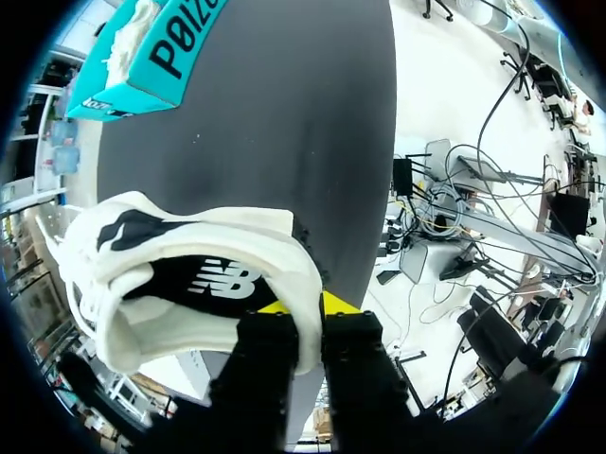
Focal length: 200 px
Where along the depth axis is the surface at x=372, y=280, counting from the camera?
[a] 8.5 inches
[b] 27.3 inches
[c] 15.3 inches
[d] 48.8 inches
d
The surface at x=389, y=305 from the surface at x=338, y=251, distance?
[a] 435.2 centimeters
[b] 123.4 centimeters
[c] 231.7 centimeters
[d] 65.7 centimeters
b
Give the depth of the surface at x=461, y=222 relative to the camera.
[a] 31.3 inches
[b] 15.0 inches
a
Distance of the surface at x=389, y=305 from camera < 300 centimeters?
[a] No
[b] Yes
b
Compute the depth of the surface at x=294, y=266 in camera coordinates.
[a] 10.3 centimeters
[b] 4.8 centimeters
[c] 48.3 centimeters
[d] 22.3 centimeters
a
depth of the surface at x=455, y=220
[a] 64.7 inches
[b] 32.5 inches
b
